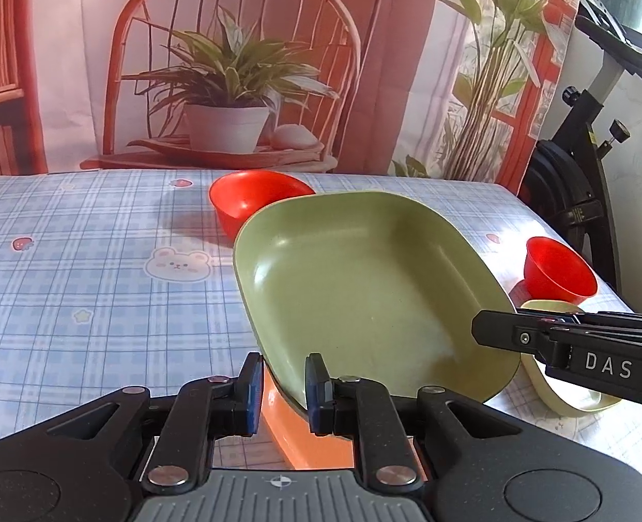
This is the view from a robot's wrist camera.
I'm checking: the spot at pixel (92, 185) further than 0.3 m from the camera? Yep.
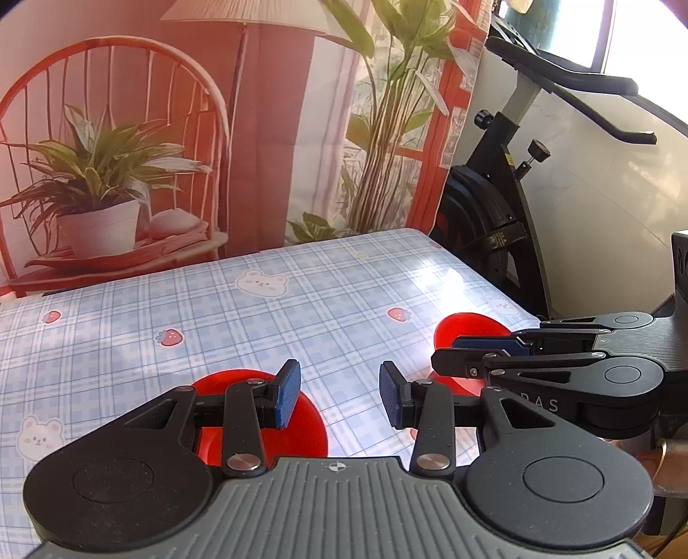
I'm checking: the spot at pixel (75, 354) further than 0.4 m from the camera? Nope.
